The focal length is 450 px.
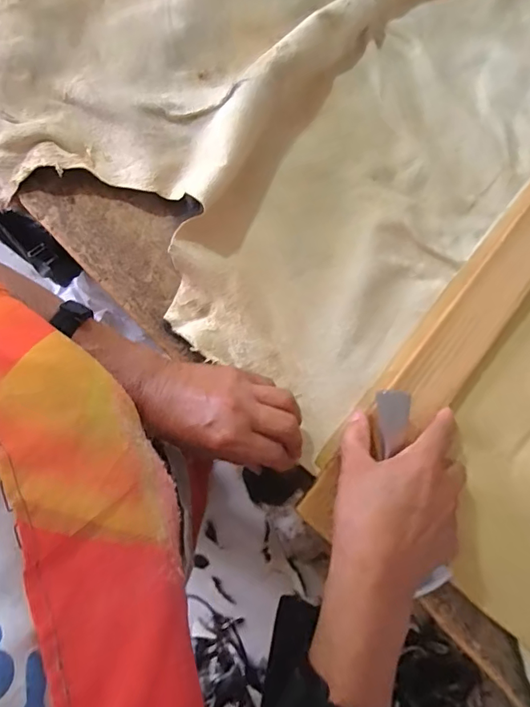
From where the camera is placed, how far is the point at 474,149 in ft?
1.443

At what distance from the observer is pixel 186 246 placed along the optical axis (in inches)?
14.71

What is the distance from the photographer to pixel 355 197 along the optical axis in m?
0.415

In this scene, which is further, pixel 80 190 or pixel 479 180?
pixel 479 180

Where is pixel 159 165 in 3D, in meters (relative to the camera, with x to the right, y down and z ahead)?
(-0.100, -0.182, 0.381)

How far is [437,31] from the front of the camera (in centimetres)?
44.2

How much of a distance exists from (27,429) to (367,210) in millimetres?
341

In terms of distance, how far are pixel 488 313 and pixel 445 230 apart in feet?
0.284

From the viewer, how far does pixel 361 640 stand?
0.982 feet

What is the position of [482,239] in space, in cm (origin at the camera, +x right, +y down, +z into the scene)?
(20.1, -11.7, 43.1)

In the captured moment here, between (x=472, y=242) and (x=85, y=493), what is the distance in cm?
39.5

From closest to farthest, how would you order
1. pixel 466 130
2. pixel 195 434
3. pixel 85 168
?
pixel 195 434 < pixel 85 168 < pixel 466 130

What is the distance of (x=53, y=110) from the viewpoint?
15.19 inches

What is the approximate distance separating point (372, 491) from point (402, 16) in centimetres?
47.7

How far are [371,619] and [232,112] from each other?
1.255ft

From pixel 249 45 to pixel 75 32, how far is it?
18.5 centimetres

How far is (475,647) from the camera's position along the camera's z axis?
399mm

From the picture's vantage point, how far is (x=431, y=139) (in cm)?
43.3

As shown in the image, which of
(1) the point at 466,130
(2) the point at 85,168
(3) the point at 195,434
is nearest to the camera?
(3) the point at 195,434

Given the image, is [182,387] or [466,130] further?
[466,130]

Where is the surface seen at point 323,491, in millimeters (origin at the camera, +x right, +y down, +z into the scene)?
(40, 94, 378)

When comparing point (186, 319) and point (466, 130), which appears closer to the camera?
point (186, 319)

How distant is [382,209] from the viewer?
0.416 m
